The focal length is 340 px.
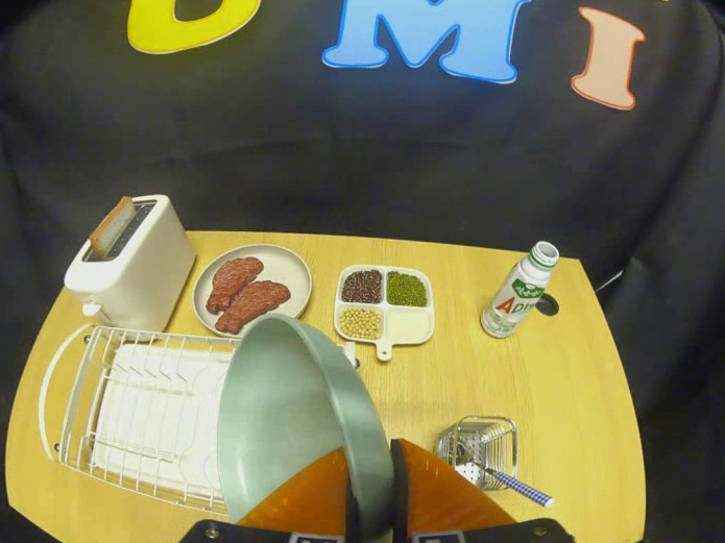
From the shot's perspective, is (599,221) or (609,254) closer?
(599,221)

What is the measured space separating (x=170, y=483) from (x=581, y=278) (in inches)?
34.16

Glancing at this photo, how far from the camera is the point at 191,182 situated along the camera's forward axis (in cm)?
63.8

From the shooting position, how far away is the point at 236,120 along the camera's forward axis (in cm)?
54.1

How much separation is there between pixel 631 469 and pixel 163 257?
853 mm

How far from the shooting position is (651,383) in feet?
2.174

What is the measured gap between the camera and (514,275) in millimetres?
435

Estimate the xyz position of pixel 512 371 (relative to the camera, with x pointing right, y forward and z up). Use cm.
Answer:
(23.4, 47.3, -17.4)

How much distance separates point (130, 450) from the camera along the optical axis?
1.067 ft

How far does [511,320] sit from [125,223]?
2.012 ft

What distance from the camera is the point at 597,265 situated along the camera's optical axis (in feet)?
2.745

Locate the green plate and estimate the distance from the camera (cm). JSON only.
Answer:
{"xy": [288, 422], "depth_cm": 20.7}

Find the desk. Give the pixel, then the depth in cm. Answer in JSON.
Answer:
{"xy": [538, 380], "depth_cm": 46.0}

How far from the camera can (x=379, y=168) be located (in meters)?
0.647

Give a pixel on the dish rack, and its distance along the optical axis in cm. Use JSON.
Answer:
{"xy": [142, 412], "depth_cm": 37.0}

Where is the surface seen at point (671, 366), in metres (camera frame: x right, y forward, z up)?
(0.832, 0.601, -0.259)

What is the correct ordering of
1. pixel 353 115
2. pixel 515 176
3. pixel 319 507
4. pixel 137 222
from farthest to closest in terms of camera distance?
1. pixel 515 176
2. pixel 353 115
3. pixel 137 222
4. pixel 319 507

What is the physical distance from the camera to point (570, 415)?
0.411 meters

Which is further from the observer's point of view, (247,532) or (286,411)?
(286,411)

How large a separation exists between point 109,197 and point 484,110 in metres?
0.827
